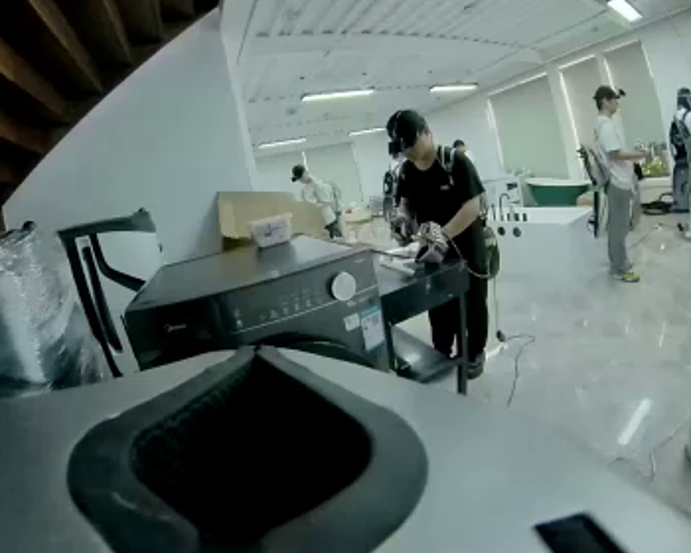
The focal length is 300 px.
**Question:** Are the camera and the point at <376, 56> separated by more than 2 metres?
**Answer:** yes

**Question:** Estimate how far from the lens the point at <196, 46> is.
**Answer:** 1.49 metres

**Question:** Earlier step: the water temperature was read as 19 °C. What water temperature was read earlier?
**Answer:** 19 °C

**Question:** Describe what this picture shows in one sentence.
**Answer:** A person in dark clothes and a cap works with their hands at a table beside a dark washing machine in a bright white room, with other people in the background.

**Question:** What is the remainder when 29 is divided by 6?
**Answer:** The remainder is 5.

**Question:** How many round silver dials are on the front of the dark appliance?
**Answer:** There is one round silver dial.

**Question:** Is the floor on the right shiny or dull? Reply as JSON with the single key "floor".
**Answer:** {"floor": "shiny"}

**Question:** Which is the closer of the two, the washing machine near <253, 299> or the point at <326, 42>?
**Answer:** the washing machine near <253, 299>

